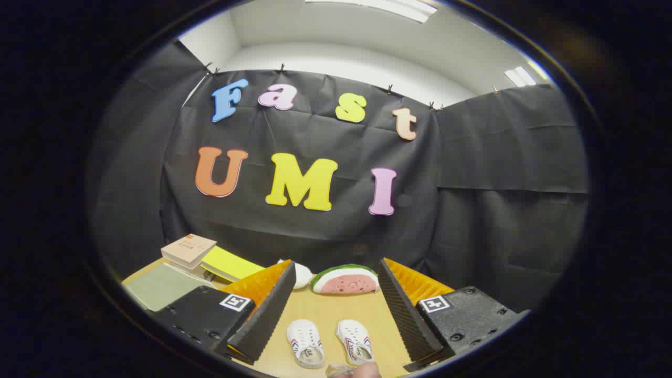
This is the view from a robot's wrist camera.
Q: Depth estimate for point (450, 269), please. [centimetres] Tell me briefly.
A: Close to 78.7 cm.
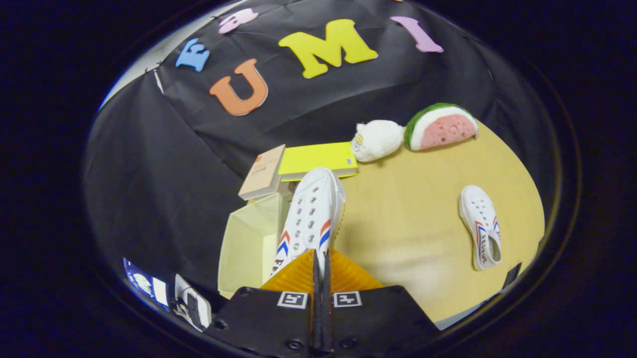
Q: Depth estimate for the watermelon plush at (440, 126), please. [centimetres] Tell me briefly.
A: Close to 36.5 cm.
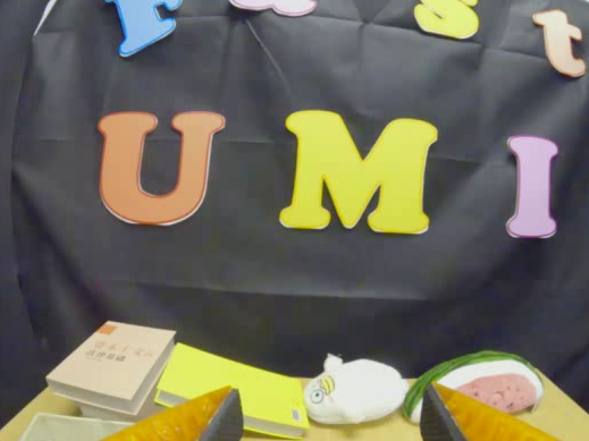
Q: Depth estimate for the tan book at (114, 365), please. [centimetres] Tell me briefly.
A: Close to 53.4 cm.
